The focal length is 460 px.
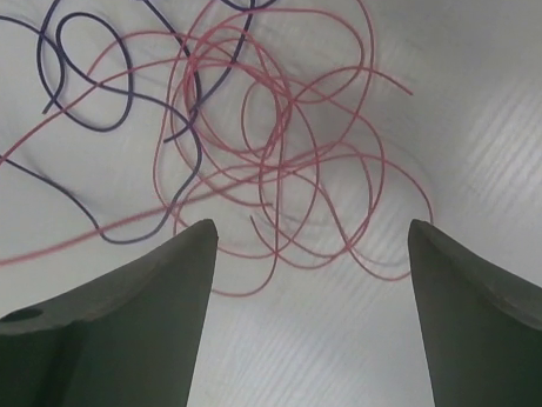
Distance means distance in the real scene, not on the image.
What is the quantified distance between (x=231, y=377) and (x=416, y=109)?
7.07 inches

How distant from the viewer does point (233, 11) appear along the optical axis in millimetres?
212

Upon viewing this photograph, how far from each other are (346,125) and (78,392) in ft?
0.550

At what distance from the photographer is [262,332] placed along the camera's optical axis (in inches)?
10.02

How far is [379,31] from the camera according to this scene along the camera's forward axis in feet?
0.647

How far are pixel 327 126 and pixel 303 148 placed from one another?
0.016 metres

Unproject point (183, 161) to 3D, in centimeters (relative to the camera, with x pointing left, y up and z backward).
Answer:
(4.4, 2.2, -24.0)

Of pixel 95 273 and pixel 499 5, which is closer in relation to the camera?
pixel 499 5

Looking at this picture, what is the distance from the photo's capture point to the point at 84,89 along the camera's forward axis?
244 millimetres

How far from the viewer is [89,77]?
0.792 ft

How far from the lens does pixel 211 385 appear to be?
275 mm

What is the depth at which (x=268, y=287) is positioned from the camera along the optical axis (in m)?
0.246

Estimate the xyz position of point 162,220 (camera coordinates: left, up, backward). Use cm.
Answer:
(5.7, -0.9, -25.3)

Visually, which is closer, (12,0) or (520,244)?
(520,244)

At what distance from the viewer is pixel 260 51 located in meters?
0.214

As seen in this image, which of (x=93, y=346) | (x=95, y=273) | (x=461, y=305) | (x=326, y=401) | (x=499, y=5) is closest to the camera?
(x=93, y=346)

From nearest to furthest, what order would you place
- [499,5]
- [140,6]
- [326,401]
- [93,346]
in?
1. [93,346]
2. [499,5]
3. [140,6]
4. [326,401]

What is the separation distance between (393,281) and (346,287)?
0.024 meters

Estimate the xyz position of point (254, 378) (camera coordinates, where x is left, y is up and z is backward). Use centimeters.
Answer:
(0.9, -9.8, -26.5)

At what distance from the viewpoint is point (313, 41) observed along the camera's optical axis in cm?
20.6

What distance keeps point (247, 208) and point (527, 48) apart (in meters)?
0.148
